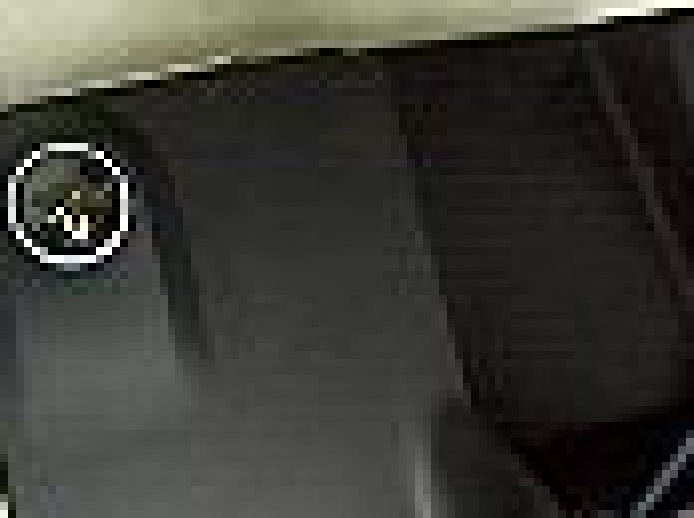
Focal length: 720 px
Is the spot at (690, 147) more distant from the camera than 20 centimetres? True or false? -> True
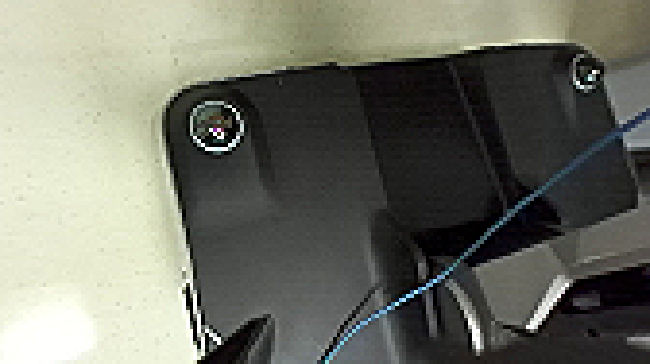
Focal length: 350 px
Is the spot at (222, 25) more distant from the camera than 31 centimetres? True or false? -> True
